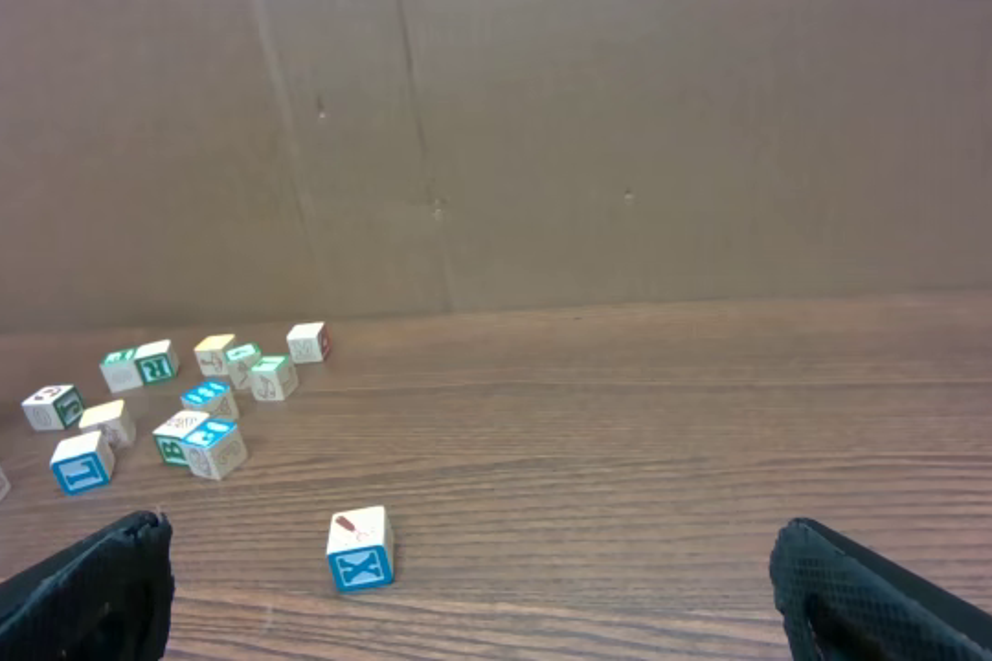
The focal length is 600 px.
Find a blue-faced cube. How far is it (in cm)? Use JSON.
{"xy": [214, 443], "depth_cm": 42.2}
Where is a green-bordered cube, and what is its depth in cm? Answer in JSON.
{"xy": [56, 406], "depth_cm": 51.5}
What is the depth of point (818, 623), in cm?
8.6
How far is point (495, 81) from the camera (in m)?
0.548
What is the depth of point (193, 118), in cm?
61.4
